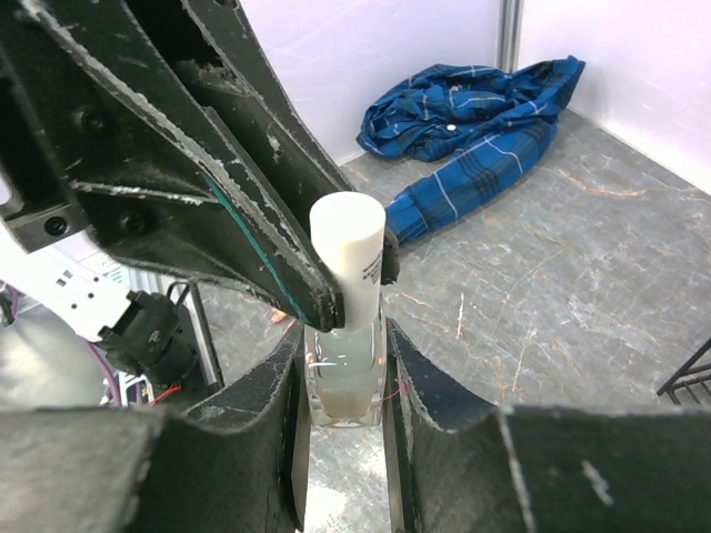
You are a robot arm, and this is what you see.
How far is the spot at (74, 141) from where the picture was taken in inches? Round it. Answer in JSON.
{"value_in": 4}
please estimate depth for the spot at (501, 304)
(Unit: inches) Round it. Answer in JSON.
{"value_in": 22}
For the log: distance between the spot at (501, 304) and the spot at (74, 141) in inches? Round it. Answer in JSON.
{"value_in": 21}
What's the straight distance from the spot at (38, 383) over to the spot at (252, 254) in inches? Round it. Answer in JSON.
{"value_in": 28}
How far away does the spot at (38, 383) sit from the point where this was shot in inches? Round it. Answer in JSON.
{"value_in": 24}
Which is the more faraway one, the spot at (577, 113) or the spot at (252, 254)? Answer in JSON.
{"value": "spot at (577, 113)"}
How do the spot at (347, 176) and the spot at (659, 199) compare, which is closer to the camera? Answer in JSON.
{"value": "spot at (659, 199)"}
